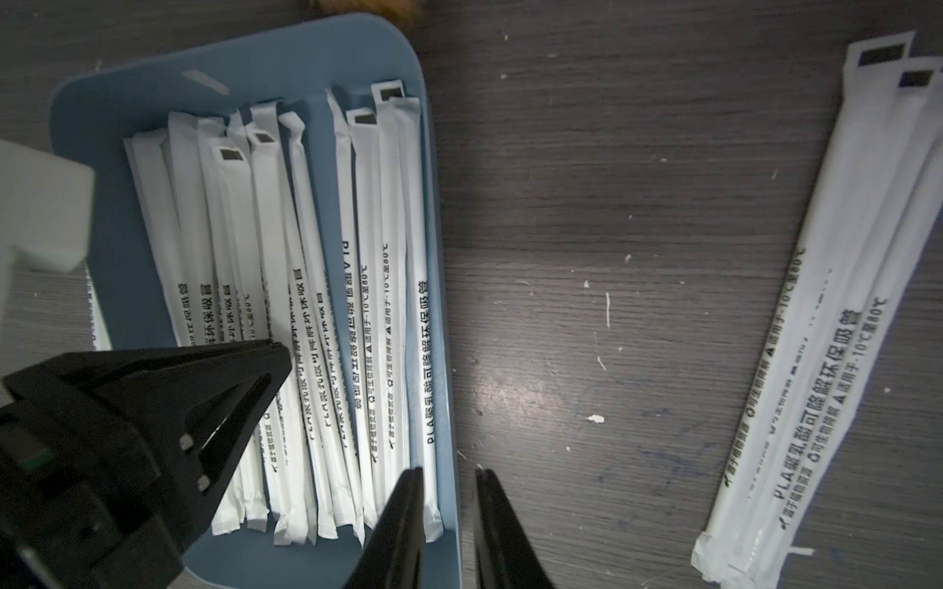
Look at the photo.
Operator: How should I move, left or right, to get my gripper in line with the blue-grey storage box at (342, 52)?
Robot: left
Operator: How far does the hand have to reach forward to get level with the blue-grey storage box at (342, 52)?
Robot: 0.10 metres
